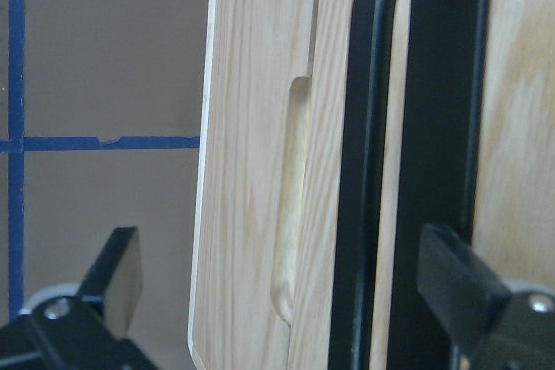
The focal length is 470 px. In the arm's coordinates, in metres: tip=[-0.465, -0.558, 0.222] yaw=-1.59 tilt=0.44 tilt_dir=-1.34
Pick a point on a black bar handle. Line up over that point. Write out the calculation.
Black bar handle: at (364, 190)
Spot straight below the gripper: (148, 152)
Error right in the picture ≈ 0.010 m
Error up in the picture ≈ 0.023 m (measured parallel to the ground, though from here the point appears below the landing spot)
Picture right, in the arm's axes = (cos(yaw), sin(yaw)) = (cos(-1.59), sin(-1.59)) = (-0.019, -1.000)
Picture up, in the arm's axes = (-sin(yaw), cos(yaw)) = (1.000, -0.019)
Move = error right · picture right + error up · picture up = 0.010 · (-0.019, -1.000) + 0.023 · (1.000, -0.019) = (0.023, -0.010) m
New position = tip + move = (-0.465, -0.558) + (0.023, -0.010) = (-0.442, -0.568) m
Length of the move = √(0.023² + (-0.010)²) = 0.025 m
Lined up before the move (within 0.02 m)? 0.025 ≥ 0.02, so no
